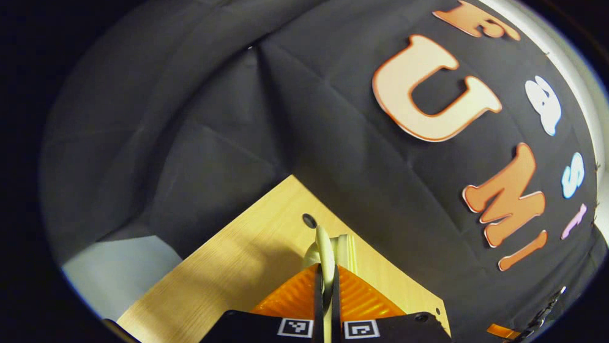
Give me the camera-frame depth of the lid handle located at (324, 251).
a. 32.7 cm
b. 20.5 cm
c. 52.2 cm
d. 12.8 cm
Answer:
d
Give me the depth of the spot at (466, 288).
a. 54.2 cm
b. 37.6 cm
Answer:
a
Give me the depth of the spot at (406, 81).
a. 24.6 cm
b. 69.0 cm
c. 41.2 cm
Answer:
c
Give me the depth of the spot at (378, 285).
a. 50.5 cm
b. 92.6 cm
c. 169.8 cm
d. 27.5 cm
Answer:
a
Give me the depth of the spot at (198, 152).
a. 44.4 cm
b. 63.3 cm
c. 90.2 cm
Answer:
b
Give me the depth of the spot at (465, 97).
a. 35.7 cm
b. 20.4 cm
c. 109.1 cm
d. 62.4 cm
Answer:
a
